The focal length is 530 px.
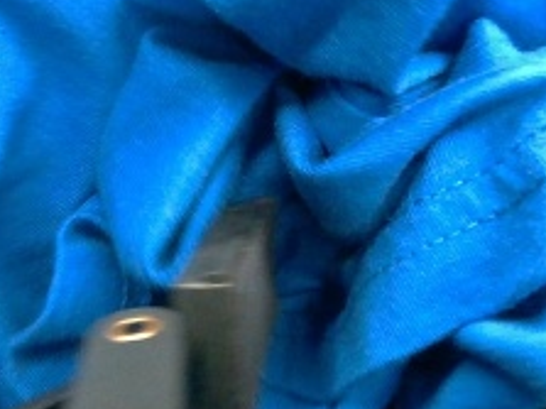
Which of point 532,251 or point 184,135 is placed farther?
point 184,135

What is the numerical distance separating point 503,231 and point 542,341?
0.053 feet

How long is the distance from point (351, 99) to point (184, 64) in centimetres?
3.0

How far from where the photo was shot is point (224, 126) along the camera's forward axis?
0.094m

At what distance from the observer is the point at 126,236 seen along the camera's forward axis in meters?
0.092

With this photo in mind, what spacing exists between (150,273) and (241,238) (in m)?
0.015

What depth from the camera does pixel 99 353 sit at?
0.069 metres

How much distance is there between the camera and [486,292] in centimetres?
7.4

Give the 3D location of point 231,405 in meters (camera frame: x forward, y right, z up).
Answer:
(0.078, -0.006, -0.029)

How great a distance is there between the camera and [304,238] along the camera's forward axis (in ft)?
0.342

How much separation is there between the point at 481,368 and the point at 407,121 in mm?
40

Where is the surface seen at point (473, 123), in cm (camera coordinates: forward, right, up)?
(7.9, 3.1, 1.2)

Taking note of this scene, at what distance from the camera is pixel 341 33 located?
0.088 m

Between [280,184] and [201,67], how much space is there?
2.6 cm

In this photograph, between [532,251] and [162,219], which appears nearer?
[532,251]

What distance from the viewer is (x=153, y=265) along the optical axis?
0.088 m

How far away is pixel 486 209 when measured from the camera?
75 millimetres

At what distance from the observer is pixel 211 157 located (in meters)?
0.094

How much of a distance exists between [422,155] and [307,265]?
0.033 m

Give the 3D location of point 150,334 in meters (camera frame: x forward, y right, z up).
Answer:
(0.072, -0.016, -0.017)
